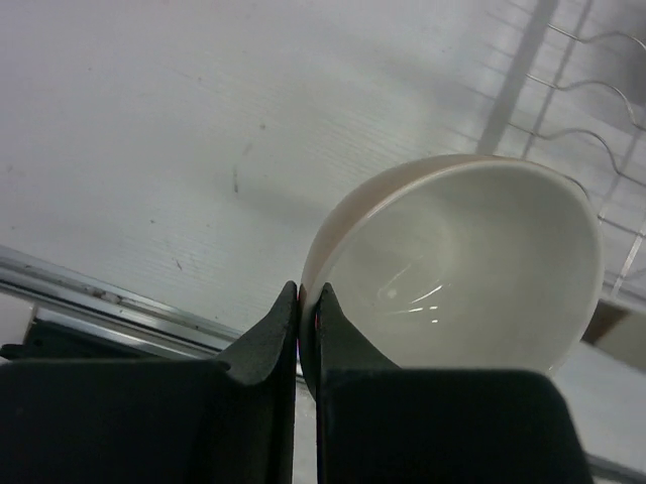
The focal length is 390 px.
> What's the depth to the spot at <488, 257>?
It's 180 millimeters away.
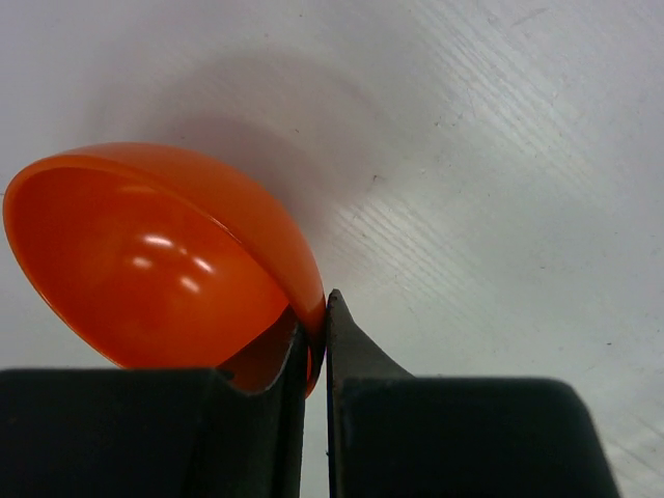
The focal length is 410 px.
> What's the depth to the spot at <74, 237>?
It's 149 millimeters away.
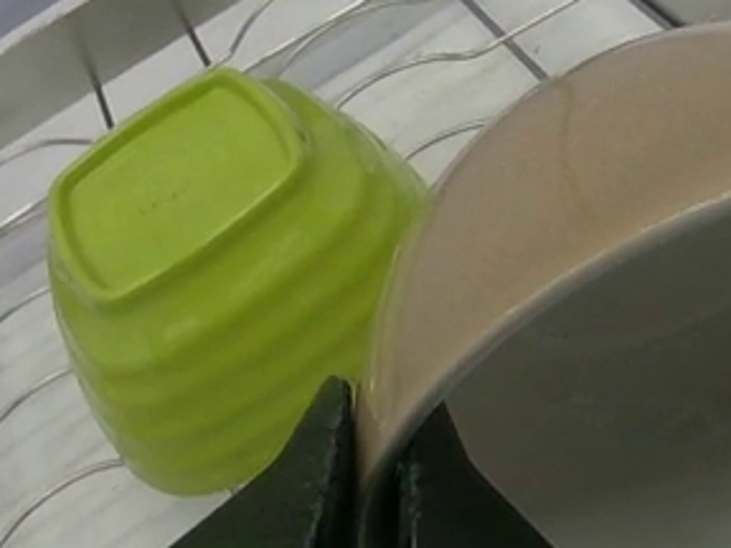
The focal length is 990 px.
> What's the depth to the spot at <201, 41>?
It's 455 millimeters away.
